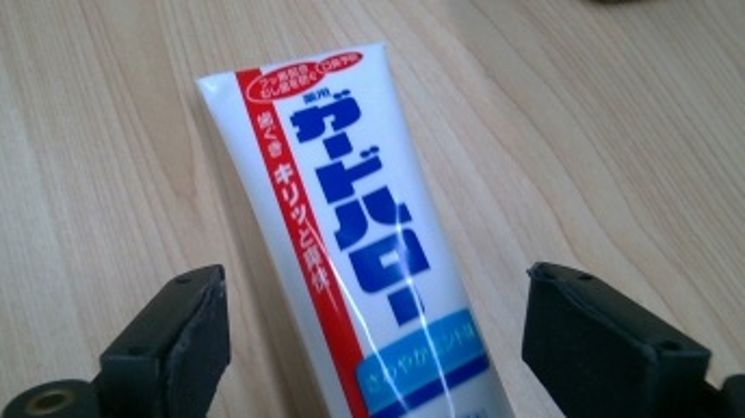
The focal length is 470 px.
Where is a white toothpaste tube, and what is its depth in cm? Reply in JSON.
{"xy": [308, 113], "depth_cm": 12.9}
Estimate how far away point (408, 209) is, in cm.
11.5
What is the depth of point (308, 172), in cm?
12.0
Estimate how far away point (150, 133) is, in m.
0.147
